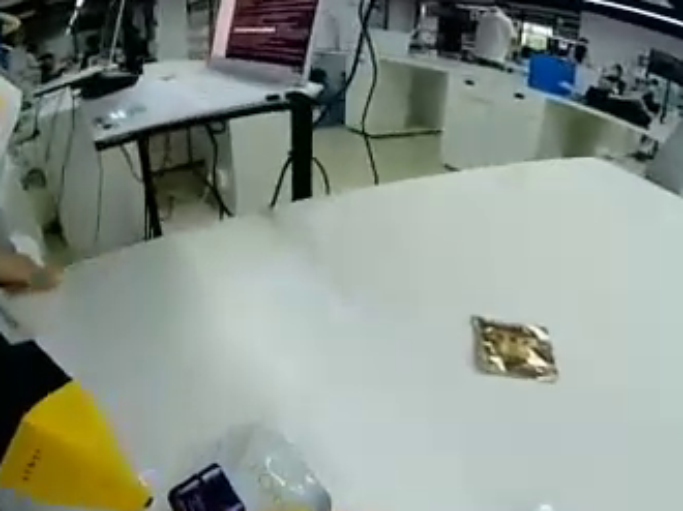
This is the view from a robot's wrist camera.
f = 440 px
**I want to know how far the point at 408,100 is from the camera. Use centimetres.**
Approx. 366.8 centimetres.

**I want to know how far the point at 584,131 is from the camera. Use centimetres.**
Approx. 248.1 centimetres.

**I want to know how far the point at 46,408 is from the camera. Use centimetres.**
Approx. 10.0 centimetres.

**I want to know how far the point at 427,441 is from the camera. Use centimetres.**
Approx. 23.0 centimetres.

**I want to know how far the point at 152,363 is from the camera. Use centimetres.**
Approx. 27.4 centimetres.

